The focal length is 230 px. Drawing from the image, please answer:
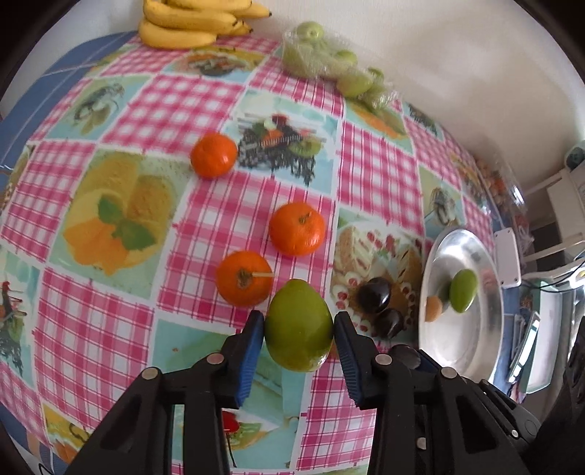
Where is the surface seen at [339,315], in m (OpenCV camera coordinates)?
(0.023, 0.031, 0.115)

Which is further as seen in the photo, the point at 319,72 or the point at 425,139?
the point at 425,139

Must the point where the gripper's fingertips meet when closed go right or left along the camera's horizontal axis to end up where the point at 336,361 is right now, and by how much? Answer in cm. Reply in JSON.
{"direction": "right", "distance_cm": 3.3}

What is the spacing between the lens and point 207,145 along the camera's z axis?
0.142 meters

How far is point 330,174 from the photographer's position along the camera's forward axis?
0.687 feet

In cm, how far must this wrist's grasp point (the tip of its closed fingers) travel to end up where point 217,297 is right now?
5.9

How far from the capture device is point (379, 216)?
21.7 centimetres

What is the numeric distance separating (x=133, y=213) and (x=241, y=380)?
0.150m

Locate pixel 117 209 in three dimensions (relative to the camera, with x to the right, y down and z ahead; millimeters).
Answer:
(-143, -38, 135)

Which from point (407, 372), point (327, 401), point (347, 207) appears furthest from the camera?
point (347, 207)

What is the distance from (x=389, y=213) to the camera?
0.223m

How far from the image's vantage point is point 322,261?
0.184m

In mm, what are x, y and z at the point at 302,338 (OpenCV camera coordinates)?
(3, 42, 110)

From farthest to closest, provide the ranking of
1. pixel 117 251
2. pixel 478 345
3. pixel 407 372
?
1. pixel 478 345
2. pixel 117 251
3. pixel 407 372

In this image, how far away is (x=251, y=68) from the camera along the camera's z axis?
0.217m

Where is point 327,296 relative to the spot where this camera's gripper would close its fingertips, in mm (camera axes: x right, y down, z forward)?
(25, -3, 48)

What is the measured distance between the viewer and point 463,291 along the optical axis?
0.204 metres

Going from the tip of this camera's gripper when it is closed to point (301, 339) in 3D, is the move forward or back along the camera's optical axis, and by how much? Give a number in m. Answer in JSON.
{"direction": "back", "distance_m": 0.021}

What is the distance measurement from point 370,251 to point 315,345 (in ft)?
0.397

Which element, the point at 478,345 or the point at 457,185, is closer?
the point at 478,345

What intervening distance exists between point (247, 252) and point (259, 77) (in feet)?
0.784

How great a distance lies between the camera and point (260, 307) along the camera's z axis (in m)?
0.158

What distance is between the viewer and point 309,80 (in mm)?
245

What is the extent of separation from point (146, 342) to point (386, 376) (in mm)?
148

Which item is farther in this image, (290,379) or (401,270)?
(401,270)

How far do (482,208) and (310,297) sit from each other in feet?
1.428

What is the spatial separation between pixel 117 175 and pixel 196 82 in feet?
0.481
